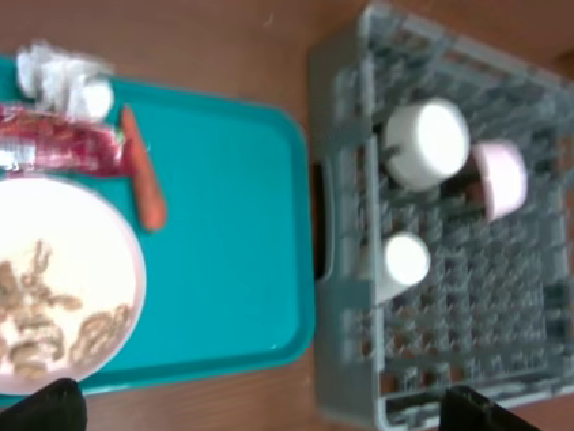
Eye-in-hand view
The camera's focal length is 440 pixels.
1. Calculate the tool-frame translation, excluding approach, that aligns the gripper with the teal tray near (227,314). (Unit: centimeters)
The in-plane displacement from the gripper axis to the teal tray near (227,314) amounts to 4.1 cm to the left and 21.5 cm down.
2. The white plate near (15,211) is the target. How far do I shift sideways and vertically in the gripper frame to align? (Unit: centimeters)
It's 22.0 cm to the left and 7.1 cm down in the gripper's frame.
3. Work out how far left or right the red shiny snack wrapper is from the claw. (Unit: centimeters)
Around 20.3 cm to the left.
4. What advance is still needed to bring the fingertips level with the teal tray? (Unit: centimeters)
Still 34.0 cm.
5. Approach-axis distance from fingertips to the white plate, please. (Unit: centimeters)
28.9 cm from the fingertips.
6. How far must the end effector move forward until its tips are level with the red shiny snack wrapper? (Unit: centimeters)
The red shiny snack wrapper is 32.2 cm ahead.
